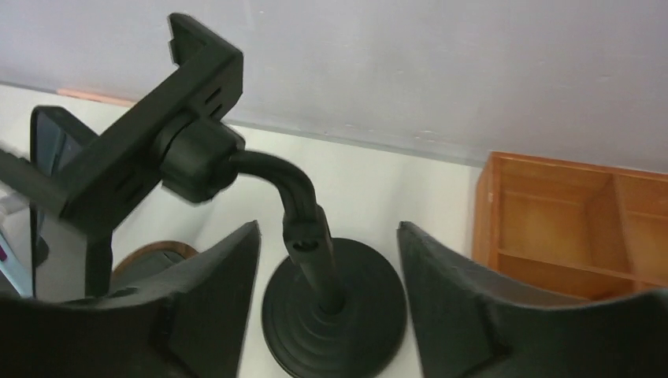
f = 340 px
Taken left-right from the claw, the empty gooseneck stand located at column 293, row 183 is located 1.1 centimetres left.
